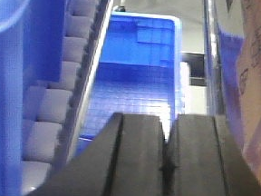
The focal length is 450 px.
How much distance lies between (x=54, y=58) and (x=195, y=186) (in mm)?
260

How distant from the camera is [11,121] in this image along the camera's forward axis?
0.231 m

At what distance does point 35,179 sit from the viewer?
30.4cm

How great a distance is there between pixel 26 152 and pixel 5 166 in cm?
6.8

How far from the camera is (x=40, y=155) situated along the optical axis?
1.068 feet

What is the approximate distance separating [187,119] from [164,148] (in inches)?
0.46

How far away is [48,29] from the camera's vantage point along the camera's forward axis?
1.015 ft

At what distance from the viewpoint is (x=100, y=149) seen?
3.85 inches

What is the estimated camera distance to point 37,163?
1.046ft

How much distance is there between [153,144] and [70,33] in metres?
0.351

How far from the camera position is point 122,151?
100 millimetres

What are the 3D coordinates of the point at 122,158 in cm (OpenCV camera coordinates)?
(-0.2, 1.3, 9.8)

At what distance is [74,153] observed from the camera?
0.349 metres

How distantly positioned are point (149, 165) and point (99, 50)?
0.383m

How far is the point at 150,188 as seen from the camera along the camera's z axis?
88mm

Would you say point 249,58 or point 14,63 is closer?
point 14,63

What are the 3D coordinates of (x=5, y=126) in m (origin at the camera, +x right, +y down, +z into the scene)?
(-0.063, 0.014, 0.232)

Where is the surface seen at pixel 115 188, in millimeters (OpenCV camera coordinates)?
(-3, 17, 88)

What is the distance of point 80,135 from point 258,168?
0.160m
